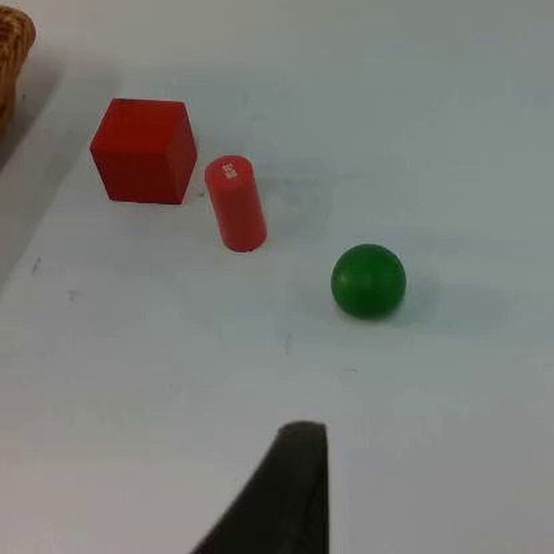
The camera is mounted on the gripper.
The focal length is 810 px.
In the camera's image, would moving the red block at column 142, row 145 straight to the left head it toward the ball?
Answer: no
Is it untrue that the ball is not left of the red block at column 142, row 145?
Answer: no
